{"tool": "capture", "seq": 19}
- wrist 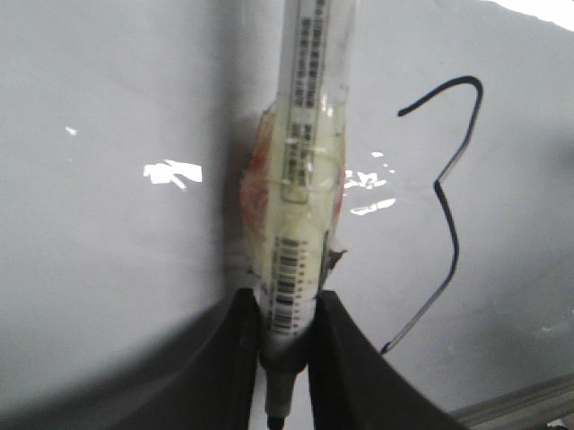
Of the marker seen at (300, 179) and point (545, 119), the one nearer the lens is the marker seen at (300, 179).
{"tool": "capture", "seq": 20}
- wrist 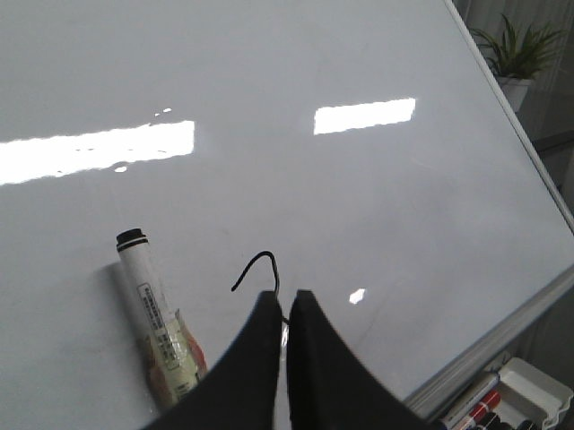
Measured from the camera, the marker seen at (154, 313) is 21 cm away.
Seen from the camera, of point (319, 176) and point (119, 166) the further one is point (319, 176).
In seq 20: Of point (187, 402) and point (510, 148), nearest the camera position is point (187, 402).
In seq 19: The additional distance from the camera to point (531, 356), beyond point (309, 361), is 11 cm.
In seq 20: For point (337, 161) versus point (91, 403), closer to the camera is point (91, 403).
